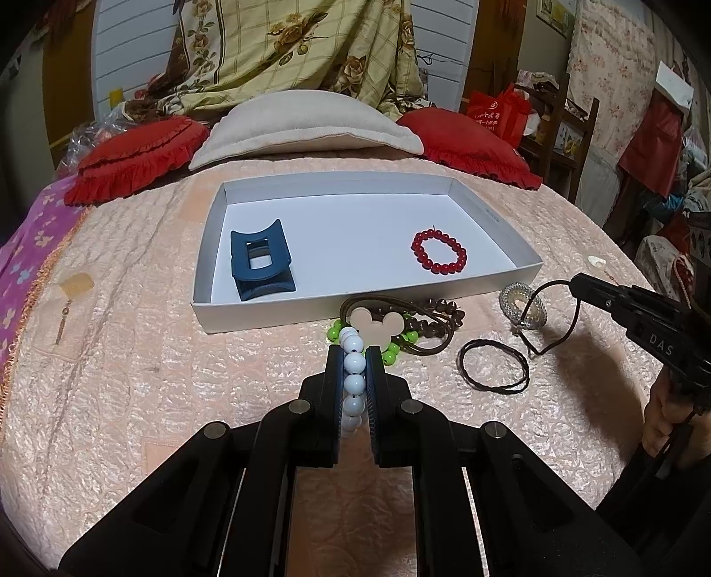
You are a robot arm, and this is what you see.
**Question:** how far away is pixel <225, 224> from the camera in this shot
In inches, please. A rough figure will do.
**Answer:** About 11 inches.

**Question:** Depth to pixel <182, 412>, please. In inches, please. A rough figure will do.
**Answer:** About 6 inches.

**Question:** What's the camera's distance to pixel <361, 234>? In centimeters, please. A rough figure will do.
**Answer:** About 30 centimeters.

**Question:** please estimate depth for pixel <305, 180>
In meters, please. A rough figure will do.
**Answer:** About 0.33 meters.

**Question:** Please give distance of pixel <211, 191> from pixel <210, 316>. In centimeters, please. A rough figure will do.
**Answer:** About 24 centimeters.

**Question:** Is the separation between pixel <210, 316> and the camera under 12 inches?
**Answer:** Yes.

